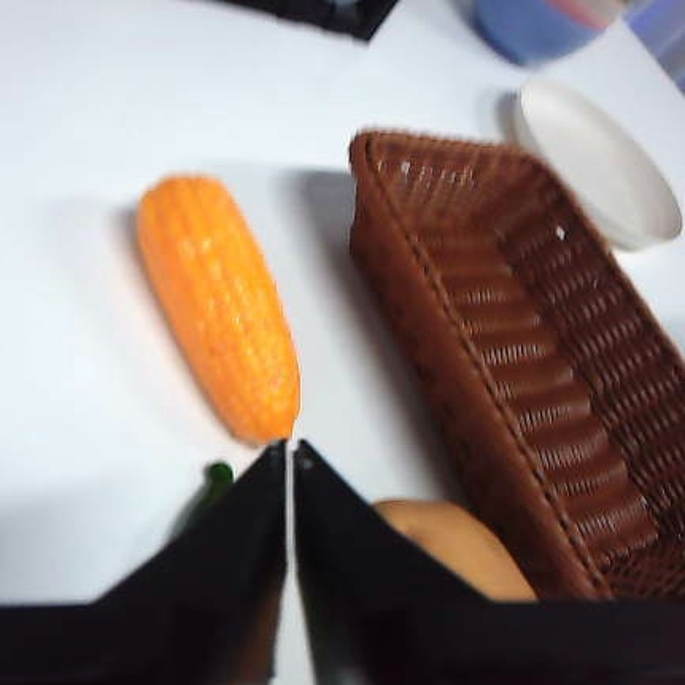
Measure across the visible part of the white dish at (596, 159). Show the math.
Physical size ~ 19.4 cm
Opposite edges: (520, 88), (668, 241)
Apparent size = sqrt((668 - 520)**2 + (241 - 88)**2) = 213 px
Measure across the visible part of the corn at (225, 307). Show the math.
Physical size ~ 5.2 cm
Opposite edges: (171, 332), (275, 285)
Apparent size = sqrt((275 - 171)**2 + (332 - 285)**2) = 114 px
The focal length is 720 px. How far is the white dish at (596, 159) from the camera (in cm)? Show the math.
Distance from the camera = focal length * physical size / apparent size = 720 * 19.4 / 213 = 65.6 cm
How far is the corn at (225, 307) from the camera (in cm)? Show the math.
Distance from the camera = focal length * physical size / apparent size = 720 * 5.2 / 114 = 32.8 cm
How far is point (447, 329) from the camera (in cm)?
35.1
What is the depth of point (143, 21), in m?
0.476
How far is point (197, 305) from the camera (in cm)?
31.6
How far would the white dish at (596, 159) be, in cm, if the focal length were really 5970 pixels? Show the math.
Distance from the camera = focal length * physical size / apparent size = 5970 * 19.4 / 213 = 543.7 cm
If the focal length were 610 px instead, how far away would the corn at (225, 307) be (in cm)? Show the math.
Distance from the camera = focal length * physical size / apparent size = 610 * 5.2 / 114 = 27.8 cm
